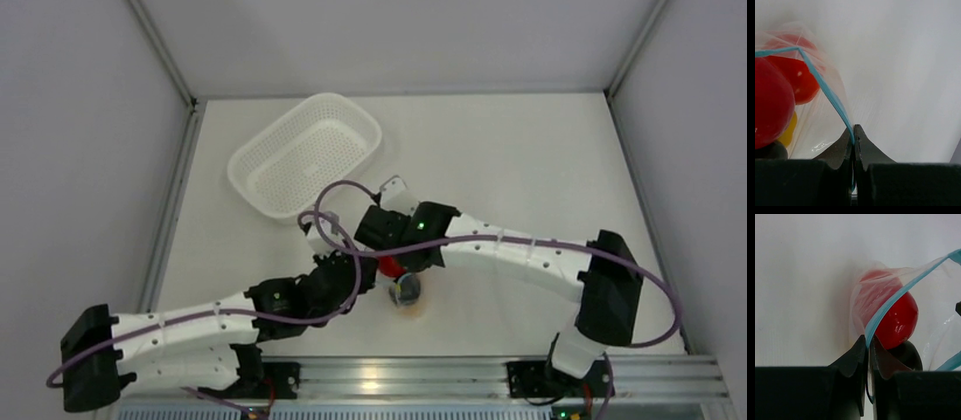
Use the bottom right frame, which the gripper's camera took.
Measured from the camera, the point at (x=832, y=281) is 11 in away.
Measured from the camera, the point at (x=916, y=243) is 16 in away.
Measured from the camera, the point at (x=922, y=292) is 15 in away.
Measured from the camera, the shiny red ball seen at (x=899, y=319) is 7 in away.
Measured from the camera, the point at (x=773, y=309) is 9 in away.
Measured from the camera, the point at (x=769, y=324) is 9 in away.
